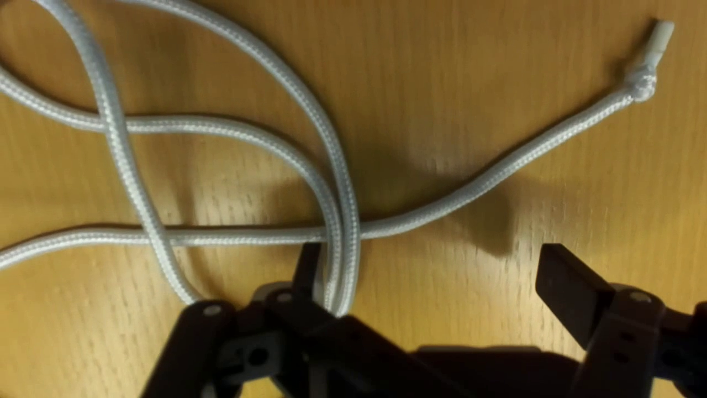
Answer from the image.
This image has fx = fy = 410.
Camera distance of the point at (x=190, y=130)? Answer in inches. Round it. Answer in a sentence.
The distance between the lens and the point at (x=190, y=130) is 6 inches.
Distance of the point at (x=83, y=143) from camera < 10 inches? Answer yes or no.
yes
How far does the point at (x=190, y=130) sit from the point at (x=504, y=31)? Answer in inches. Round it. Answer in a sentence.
Between the point at (x=504, y=31) and the point at (x=190, y=130), the distance is 5 inches.
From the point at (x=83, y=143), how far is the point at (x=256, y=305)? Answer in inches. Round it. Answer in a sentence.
The point at (x=83, y=143) and the point at (x=256, y=305) are 4 inches apart.
